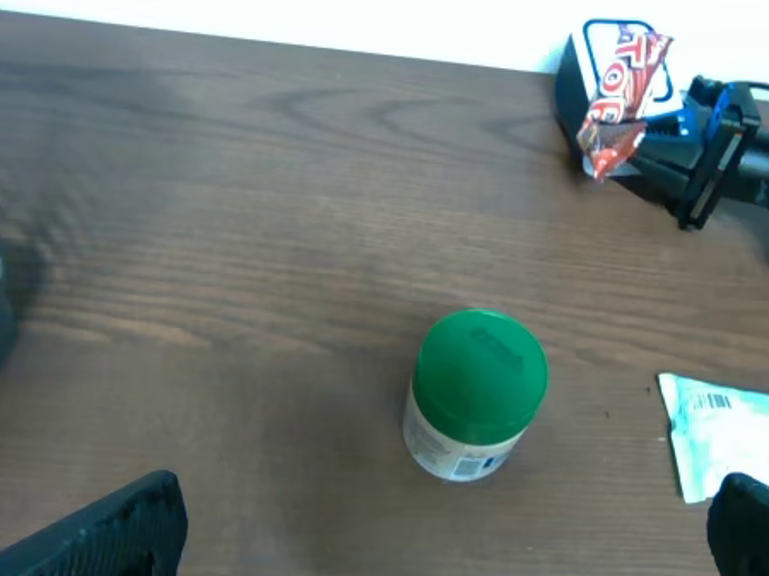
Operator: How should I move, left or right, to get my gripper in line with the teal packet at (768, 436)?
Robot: Right
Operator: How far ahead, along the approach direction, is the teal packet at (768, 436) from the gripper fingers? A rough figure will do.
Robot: 8 inches
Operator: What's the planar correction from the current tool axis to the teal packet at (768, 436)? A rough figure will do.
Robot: 8 inches to the right, 6 inches down
